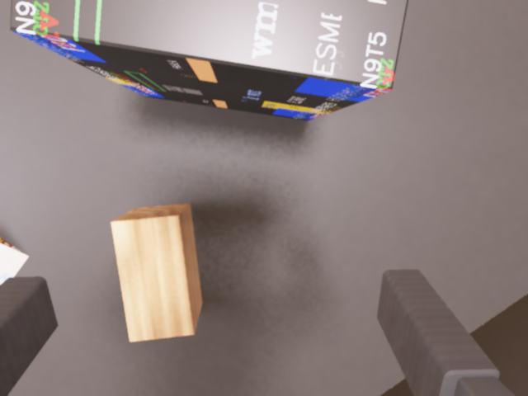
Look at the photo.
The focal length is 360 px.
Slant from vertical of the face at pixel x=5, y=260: 73°
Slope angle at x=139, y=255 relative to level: 0°
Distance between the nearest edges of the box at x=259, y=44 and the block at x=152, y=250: 62 mm
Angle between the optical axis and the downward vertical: 9°
